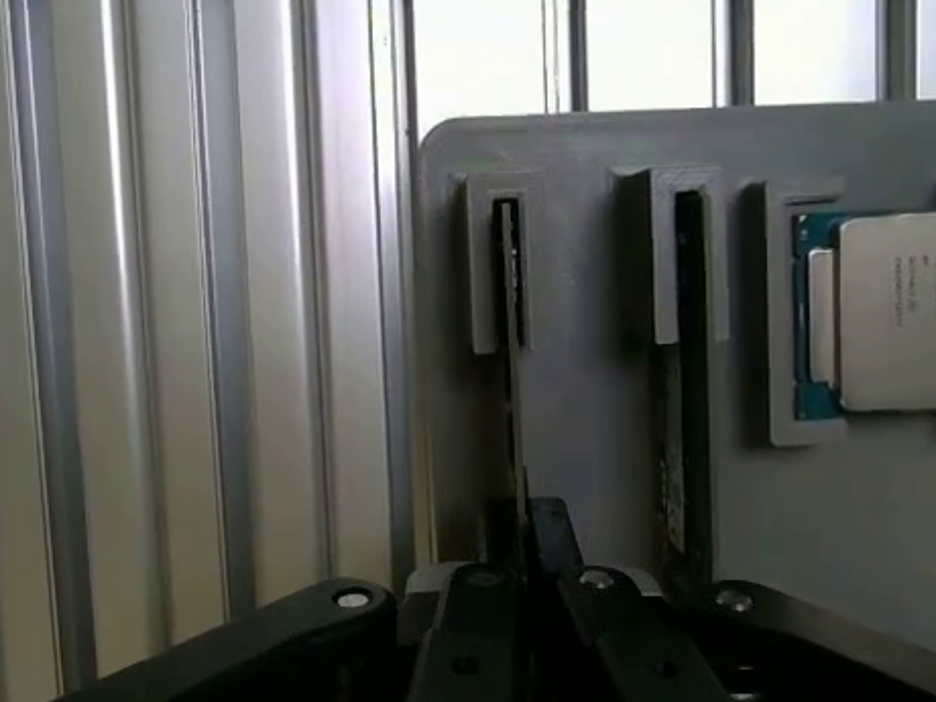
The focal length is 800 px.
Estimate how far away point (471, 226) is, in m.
0.157
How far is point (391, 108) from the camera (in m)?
0.180
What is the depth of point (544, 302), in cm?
17.7
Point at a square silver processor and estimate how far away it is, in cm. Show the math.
Location: (920, 277)
Endpoints: (922, 214), (922, 407)
Apparent size = 407 - 214 = 193 px
Actual size ~ 4.1 cm
Depth = focal length * actual size / apparent size = 800 * 4.1 / 193 = 17.0 cm
